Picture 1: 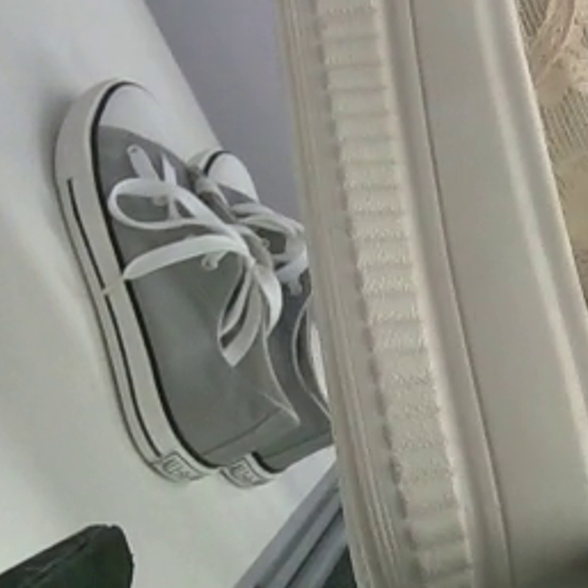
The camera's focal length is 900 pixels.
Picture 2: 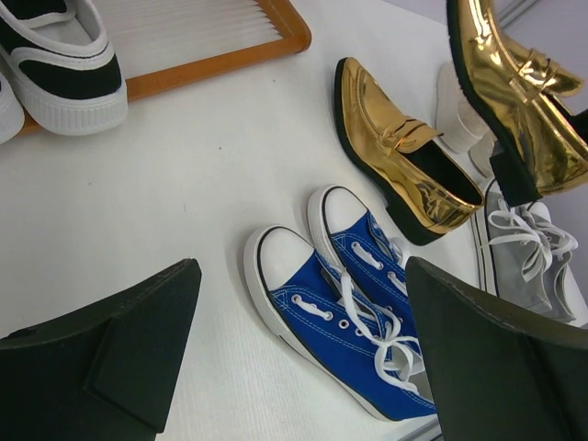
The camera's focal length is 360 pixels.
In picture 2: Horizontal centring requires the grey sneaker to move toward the left.
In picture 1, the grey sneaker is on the left.
